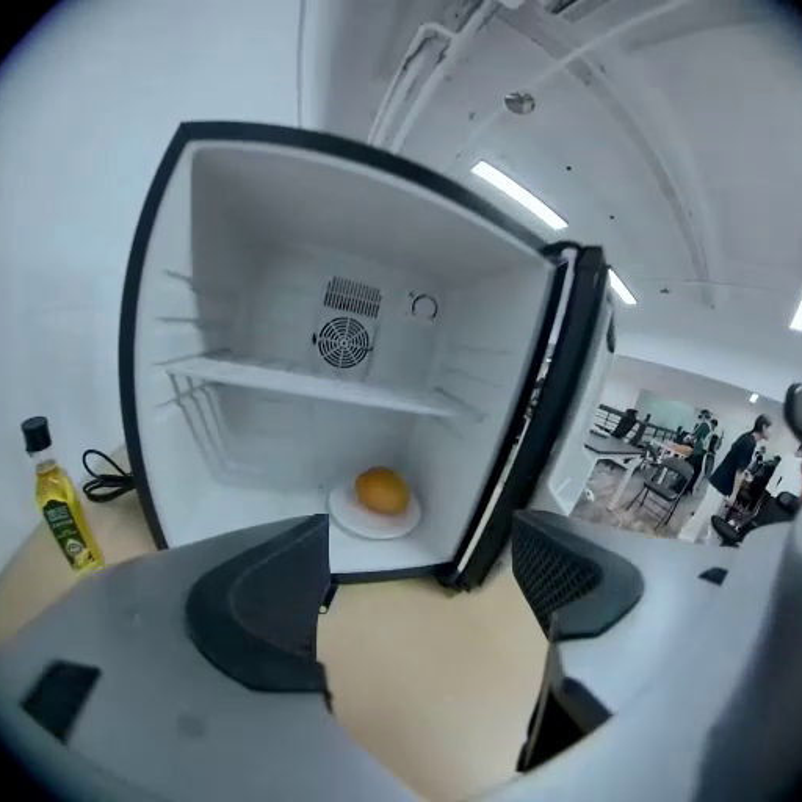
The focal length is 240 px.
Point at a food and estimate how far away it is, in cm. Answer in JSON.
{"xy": [381, 491], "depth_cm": 35.2}
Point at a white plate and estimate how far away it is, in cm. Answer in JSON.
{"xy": [346, 511], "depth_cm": 34.2}
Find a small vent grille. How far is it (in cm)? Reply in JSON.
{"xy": [346, 296], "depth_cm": 33.2}
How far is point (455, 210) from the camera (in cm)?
16.6
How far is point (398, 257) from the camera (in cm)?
30.3
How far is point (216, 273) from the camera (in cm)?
19.3
